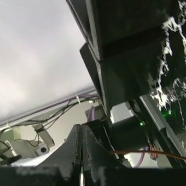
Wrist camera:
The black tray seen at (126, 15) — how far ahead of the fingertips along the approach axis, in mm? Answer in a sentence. The forward offset of the black tray seen at (126, 15) from the gripper's fingertips along the gripper's pointing direction is 90 millimetres.
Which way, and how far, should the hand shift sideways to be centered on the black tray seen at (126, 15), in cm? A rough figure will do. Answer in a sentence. I need to move sideways to line up with the black tray seen at (126, 15), and the move is 4 centimetres right.
